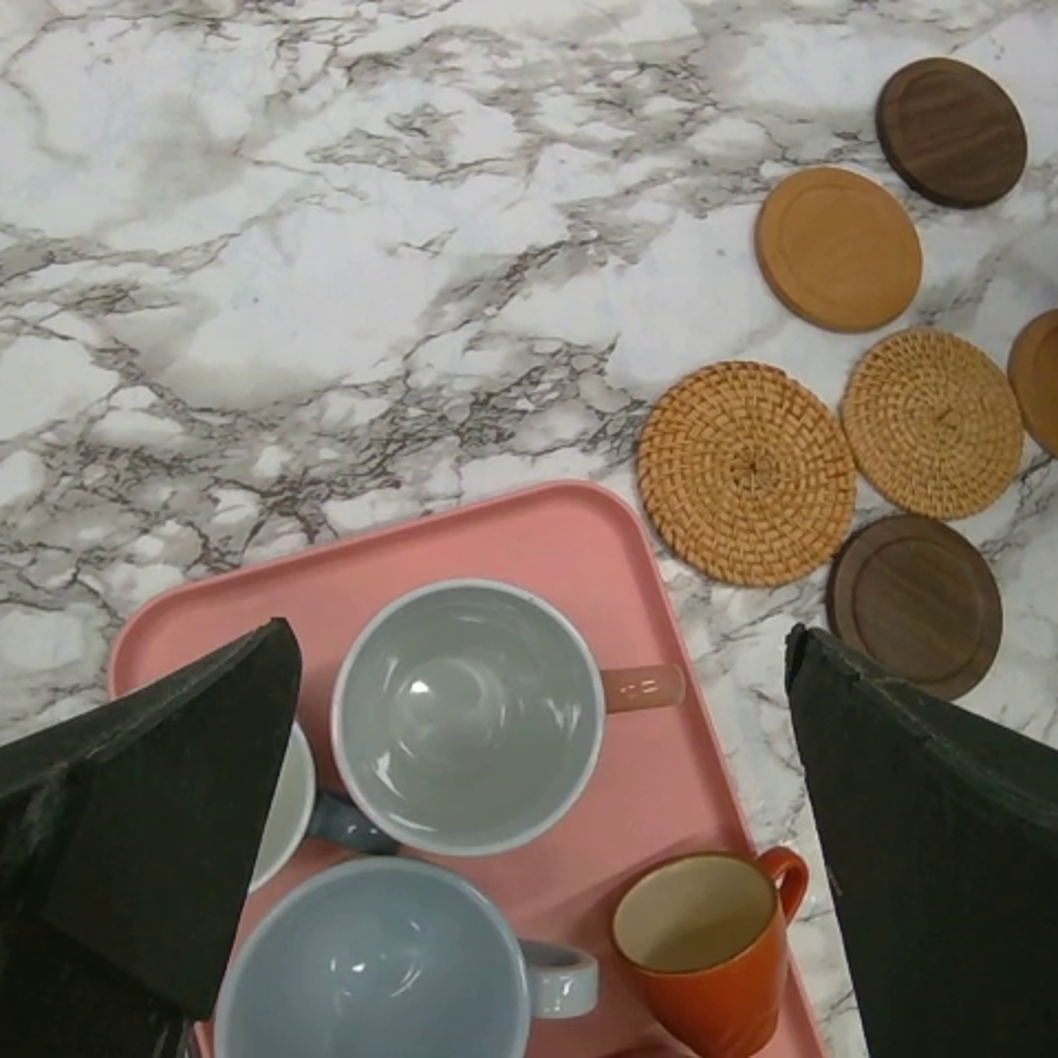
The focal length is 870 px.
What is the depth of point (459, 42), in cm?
42.2
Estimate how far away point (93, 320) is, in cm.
36.0
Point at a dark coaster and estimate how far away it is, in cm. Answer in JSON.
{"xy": [951, 126], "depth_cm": 46.8}
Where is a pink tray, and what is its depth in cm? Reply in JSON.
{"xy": [563, 541], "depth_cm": 37.7}
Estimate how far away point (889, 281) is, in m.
0.438
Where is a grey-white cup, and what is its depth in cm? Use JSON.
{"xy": [382, 959], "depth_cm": 29.3}
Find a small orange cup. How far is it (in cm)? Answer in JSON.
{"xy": [699, 924], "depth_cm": 32.7}
